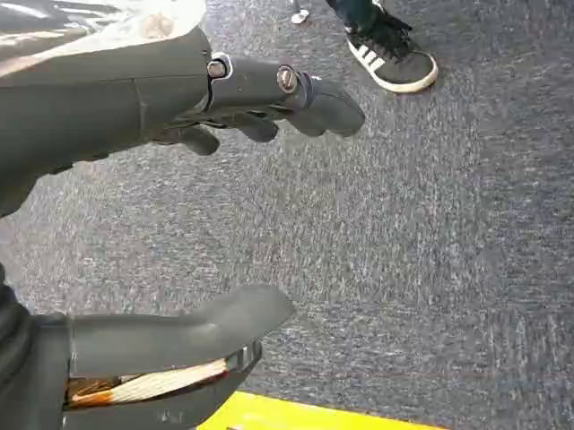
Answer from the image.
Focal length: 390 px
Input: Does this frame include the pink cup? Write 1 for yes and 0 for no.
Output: 0
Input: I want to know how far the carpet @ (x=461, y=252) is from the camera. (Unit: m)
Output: Estimated at 0.648 metres.
